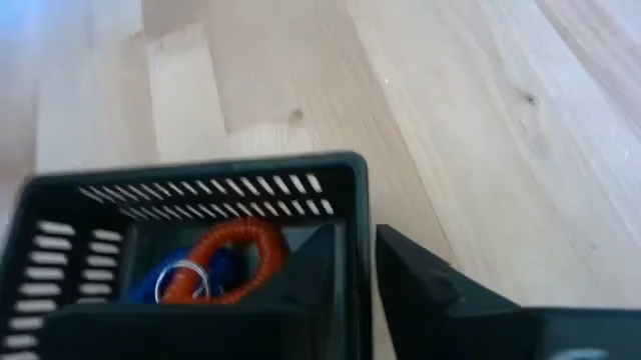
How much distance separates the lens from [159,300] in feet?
0.462

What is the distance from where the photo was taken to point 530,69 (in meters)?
0.165

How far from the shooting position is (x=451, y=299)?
0.060 meters

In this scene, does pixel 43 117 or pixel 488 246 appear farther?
pixel 43 117

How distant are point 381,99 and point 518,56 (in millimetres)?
74

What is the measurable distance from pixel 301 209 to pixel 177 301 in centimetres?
6.5

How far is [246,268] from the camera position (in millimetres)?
161

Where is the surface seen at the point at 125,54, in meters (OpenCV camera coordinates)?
(-0.146, -0.095, 0.236)

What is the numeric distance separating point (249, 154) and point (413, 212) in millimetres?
96

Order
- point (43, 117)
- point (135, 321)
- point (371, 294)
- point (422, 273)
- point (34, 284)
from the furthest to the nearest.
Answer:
point (43, 117)
point (34, 284)
point (371, 294)
point (422, 273)
point (135, 321)

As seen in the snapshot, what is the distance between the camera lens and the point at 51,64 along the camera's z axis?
25.2cm

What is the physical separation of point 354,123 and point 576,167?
0.350ft

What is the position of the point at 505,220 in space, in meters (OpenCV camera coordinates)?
(0.083, 0.017, 0.146)

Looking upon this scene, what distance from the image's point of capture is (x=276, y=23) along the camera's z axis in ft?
0.698

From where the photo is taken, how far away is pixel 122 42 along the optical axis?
24.1 cm

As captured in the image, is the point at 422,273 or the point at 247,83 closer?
the point at 422,273

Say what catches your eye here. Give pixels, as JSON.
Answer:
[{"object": "black mesh tray", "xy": [200, 216]}]

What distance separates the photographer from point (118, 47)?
9.47 inches
